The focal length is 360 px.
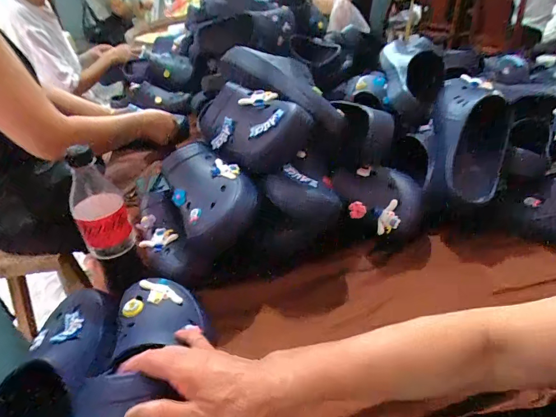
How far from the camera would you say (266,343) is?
535 mm

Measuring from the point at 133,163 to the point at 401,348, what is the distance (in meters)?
0.819

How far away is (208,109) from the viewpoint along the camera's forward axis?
0.674 m

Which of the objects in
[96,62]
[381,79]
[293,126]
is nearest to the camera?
[293,126]

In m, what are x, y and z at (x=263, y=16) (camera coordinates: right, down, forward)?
(-0.044, -0.569, 1.063)

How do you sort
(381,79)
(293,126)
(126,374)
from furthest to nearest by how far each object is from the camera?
(381,79), (293,126), (126,374)

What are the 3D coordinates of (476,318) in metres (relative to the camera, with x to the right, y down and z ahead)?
(0.180, 0.100, 0.327)

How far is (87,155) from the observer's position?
1.442 feet

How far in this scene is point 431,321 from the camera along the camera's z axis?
33.7 cm

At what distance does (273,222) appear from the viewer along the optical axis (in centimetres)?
57.5

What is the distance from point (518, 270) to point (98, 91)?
1.686 meters

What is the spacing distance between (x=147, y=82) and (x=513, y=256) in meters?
1.203

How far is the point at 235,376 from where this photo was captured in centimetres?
30.2

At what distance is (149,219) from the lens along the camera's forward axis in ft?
1.896

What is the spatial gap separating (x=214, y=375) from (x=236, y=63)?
0.485 metres

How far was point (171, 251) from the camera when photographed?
21.51 inches

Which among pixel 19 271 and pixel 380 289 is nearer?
pixel 380 289

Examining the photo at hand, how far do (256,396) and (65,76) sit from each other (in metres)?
1.427

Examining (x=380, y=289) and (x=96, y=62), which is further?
(x=96, y=62)

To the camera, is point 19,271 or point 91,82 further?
point 91,82

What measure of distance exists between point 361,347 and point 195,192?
1.063 feet

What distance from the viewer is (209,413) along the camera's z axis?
0.287 m

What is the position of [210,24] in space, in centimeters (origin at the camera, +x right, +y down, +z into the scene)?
(-26.2, -71.3, 139.4)
